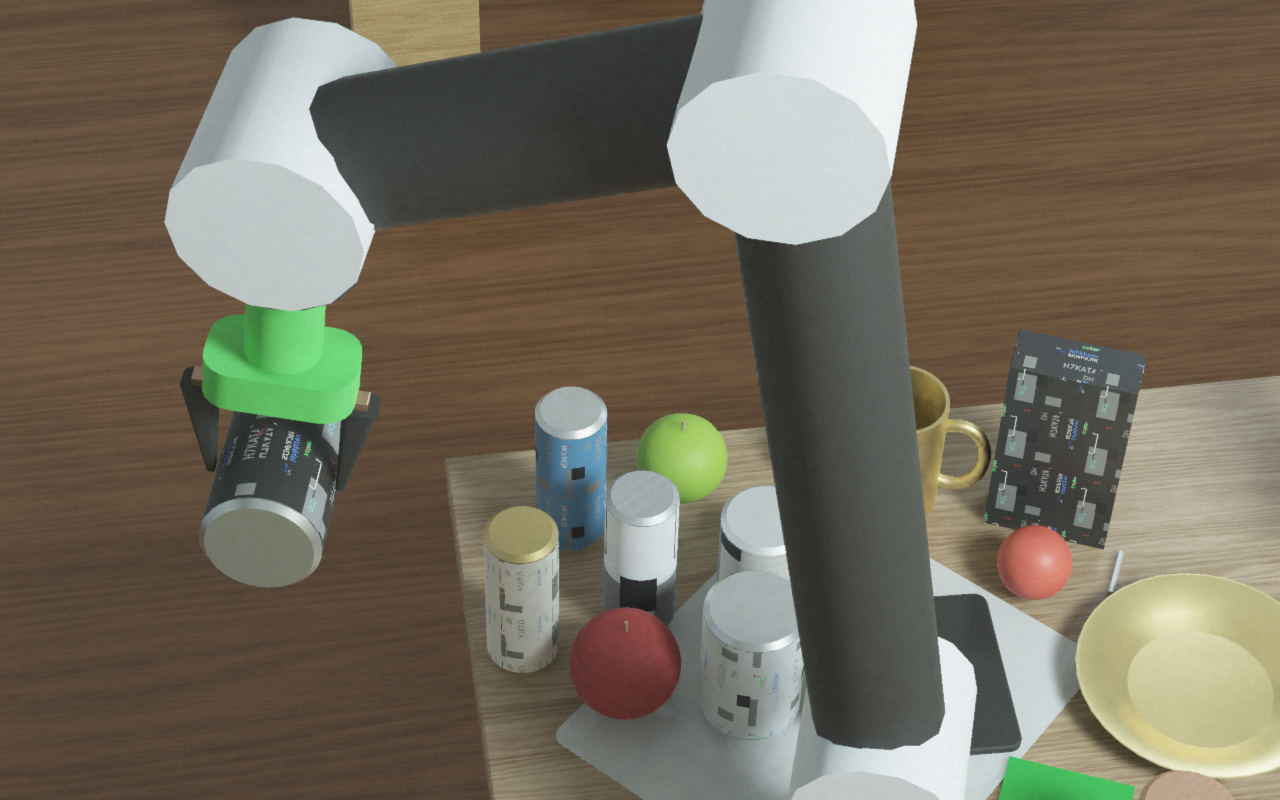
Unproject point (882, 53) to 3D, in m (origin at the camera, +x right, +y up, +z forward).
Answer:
(0.118, 0.168, 1.314)

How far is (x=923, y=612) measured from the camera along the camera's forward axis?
5.251 ft

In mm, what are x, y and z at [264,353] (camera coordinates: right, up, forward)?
(-215, 27, 1546)

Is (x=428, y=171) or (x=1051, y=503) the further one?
(x=1051, y=503)

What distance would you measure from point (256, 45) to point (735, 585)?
602mm

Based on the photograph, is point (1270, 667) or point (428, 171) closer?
point (428, 171)

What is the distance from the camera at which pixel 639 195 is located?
3.252m

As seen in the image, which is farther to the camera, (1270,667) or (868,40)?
(1270,667)

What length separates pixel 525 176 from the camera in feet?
4.536

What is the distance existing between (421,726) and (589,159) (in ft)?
4.686

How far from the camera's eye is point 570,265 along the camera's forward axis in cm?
316.7

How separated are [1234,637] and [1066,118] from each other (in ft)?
4.768

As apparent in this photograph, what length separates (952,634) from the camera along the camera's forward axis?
2006mm

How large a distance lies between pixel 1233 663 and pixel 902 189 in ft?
4.439

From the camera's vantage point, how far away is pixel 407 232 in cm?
320.0

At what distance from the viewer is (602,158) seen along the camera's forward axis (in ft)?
4.465

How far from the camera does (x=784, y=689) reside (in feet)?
6.264
